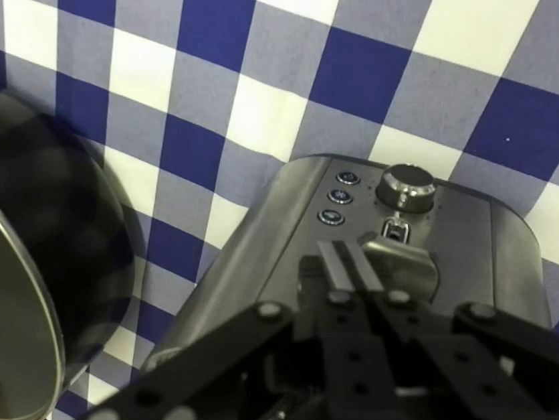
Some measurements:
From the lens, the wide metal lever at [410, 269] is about 18.6 cm away.
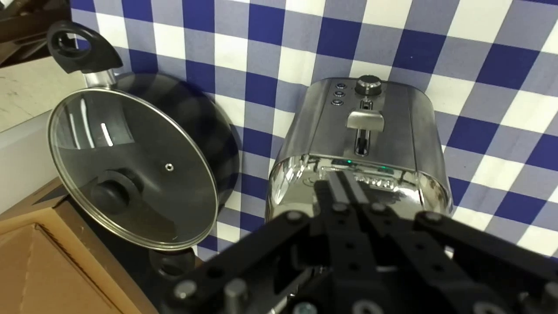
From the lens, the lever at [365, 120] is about 25.2 cm away.
